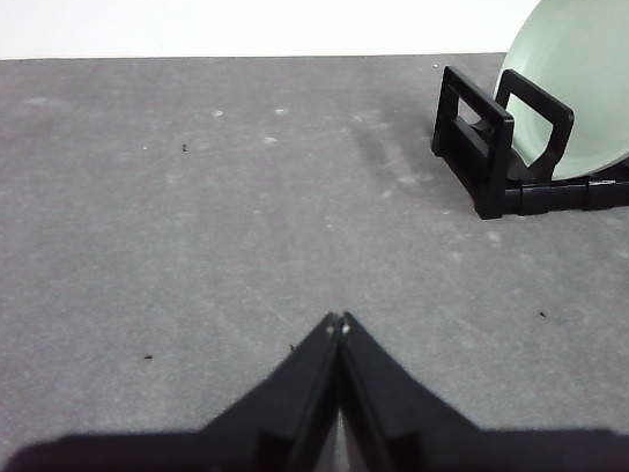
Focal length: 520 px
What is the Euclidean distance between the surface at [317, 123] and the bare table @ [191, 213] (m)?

They're about 0.192 metres apart.

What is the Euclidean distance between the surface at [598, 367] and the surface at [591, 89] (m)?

They're about 0.232 metres apart.

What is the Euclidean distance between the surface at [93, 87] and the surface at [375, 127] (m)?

They're about 0.312 metres apart.

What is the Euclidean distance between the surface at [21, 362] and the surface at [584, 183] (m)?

They're about 0.378 metres apart.

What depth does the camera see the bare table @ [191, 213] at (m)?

It's roughly 0.379 metres from the lens.

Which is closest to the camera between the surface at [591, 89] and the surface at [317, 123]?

The surface at [591, 89] is nearer.

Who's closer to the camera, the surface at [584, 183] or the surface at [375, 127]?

The surface at [584, 183], it seems.

